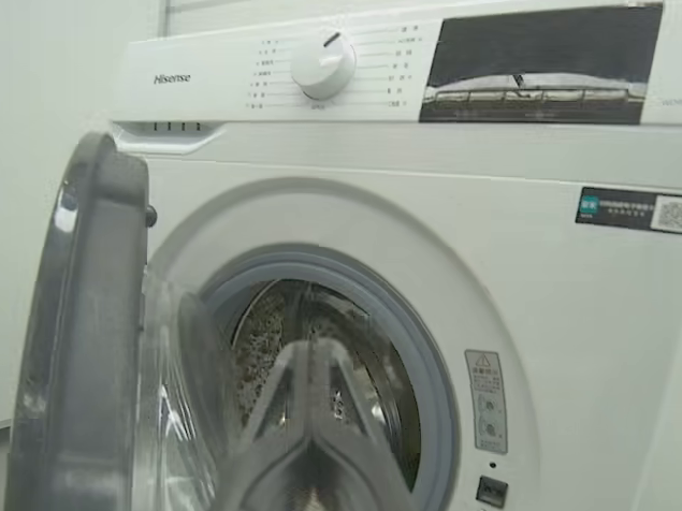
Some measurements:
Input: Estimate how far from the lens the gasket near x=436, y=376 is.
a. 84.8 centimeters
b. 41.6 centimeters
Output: b
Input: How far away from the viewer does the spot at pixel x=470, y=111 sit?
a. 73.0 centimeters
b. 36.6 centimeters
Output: b
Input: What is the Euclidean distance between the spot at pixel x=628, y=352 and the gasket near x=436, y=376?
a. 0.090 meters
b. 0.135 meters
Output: b
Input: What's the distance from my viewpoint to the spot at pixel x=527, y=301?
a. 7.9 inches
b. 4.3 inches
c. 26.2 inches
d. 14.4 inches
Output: d
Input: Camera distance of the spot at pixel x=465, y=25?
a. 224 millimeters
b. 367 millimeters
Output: b
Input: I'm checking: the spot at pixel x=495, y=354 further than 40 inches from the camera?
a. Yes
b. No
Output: b
